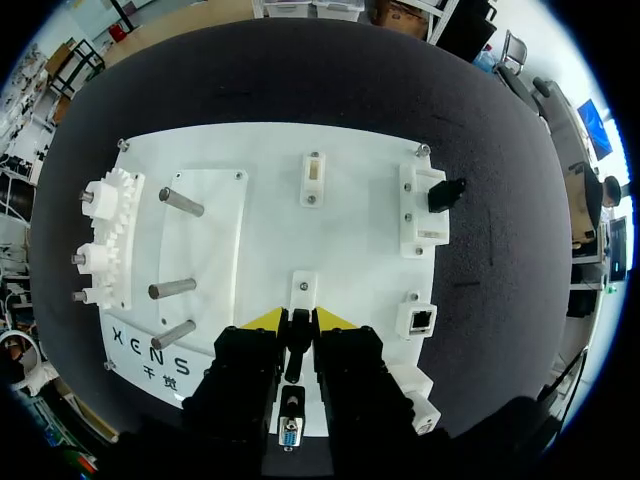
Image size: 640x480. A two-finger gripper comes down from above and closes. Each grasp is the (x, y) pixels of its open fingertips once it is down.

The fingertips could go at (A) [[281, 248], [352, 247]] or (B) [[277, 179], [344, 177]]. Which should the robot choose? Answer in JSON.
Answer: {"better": "B", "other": "misses"}

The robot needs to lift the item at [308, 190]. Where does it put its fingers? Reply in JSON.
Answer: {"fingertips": [[284, 177], [338, 179]]}

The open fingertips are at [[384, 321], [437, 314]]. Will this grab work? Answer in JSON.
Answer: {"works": true}

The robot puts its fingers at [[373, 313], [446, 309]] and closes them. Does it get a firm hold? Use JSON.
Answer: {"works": true}

